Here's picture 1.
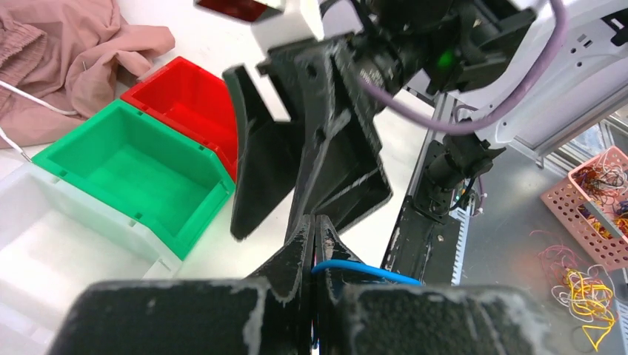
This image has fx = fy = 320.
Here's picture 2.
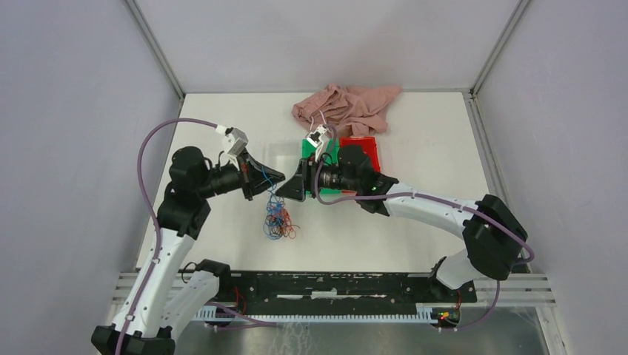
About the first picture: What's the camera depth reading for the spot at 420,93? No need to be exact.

It's 32 in away.

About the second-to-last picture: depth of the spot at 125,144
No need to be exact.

17 in from the camera.

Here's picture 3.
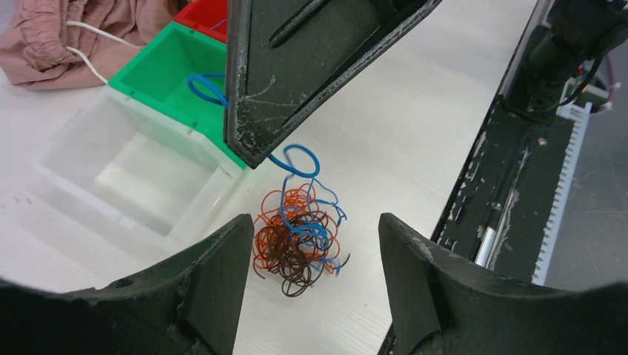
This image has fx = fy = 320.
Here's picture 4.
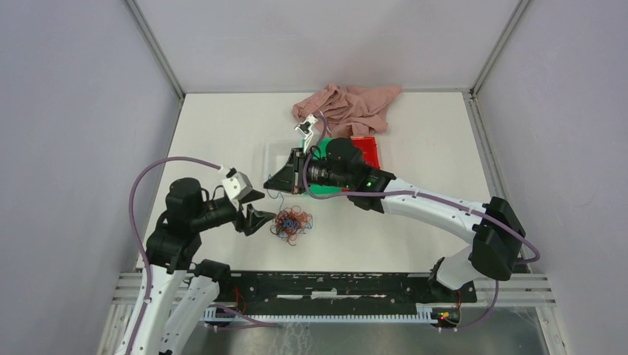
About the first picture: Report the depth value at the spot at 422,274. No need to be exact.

The spot at 422,274 sits about 20 in away.

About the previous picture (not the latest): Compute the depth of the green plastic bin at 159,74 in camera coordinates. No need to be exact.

17 in from the camera.

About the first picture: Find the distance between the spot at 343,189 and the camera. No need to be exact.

Depth: 7 in.

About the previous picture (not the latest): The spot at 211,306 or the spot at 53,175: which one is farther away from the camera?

Farther: the spot at 53,175

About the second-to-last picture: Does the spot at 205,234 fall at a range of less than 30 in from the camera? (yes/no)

Yes.

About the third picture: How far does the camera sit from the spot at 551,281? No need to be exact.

15 in, roughly.

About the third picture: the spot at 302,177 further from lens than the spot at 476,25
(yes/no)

No.

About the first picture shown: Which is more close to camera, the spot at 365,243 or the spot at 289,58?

The spot at 289,58, by the look of it.

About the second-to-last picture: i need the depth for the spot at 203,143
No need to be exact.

I'd estimate 14 in.

